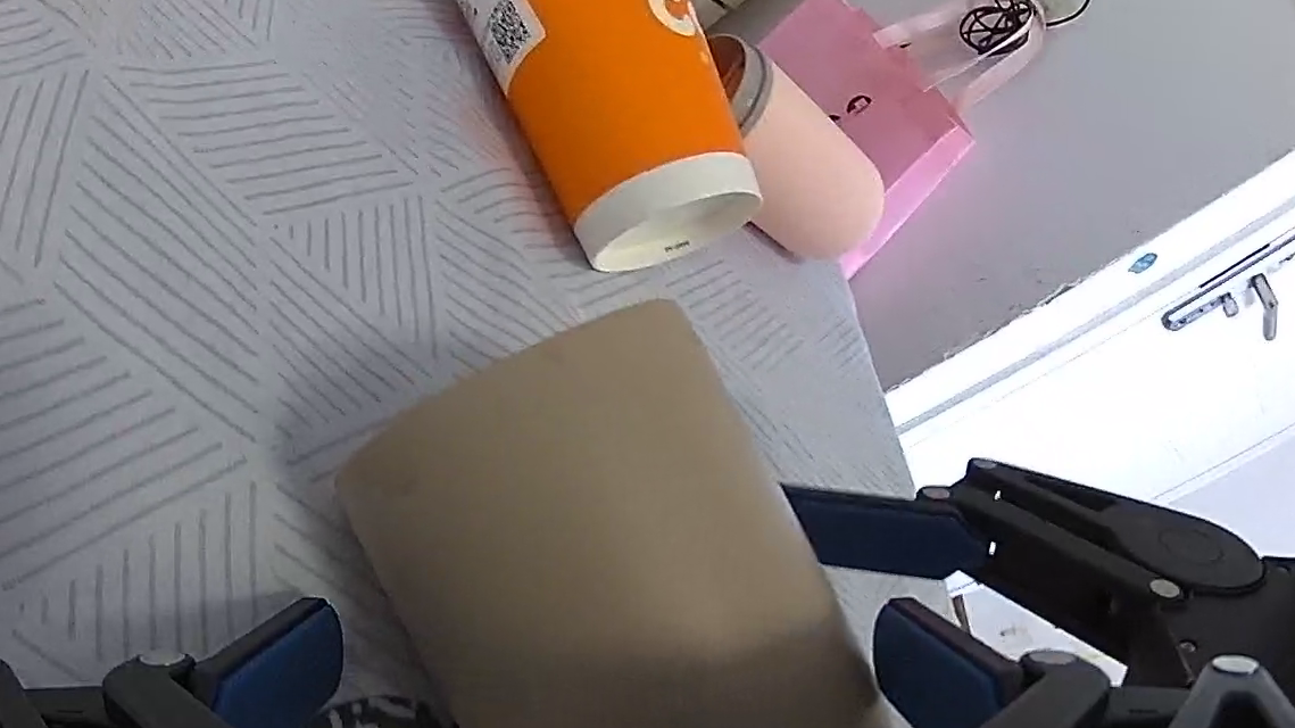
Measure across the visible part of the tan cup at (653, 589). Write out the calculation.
True size ≈ 6.5 cm
Edges: (445, 698), (792, 517)
Apparent size = √((792 − 445)² + (698 − 517)²) = 391 px
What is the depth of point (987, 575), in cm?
17.5
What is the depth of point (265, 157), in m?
0.191
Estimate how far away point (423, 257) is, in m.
0.215
